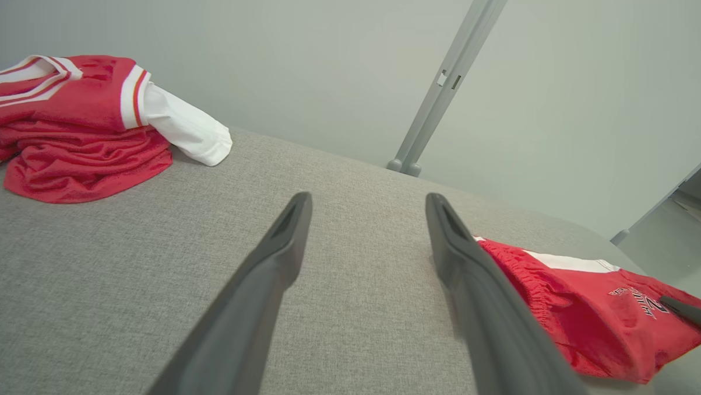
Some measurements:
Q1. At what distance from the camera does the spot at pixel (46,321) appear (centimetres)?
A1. approx. 15.5 centimetres

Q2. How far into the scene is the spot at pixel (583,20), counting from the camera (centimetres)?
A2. approx. 56.2 centimetres

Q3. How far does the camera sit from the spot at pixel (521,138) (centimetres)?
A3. approx. 73.7 centimetres

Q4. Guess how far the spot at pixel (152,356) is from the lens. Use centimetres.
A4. approx. 16.2 centimetres

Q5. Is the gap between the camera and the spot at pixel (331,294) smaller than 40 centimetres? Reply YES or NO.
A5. YES

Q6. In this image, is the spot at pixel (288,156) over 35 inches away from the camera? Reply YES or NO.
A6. NO

